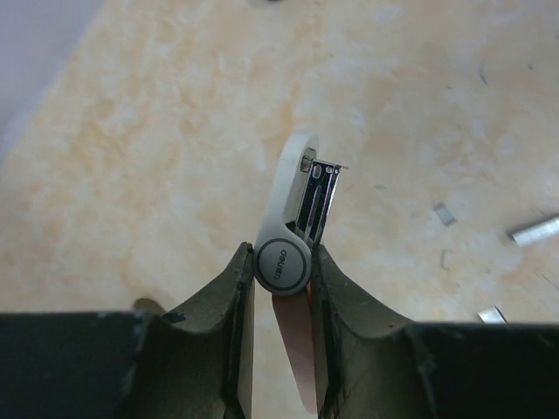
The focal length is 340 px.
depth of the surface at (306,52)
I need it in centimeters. 27.5
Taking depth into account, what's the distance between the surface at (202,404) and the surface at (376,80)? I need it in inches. 9.8
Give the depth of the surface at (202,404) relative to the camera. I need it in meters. 0.060
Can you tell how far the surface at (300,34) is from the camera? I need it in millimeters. 277
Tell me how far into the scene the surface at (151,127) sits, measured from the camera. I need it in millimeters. 323
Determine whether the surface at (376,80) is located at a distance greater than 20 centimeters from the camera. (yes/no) Yes
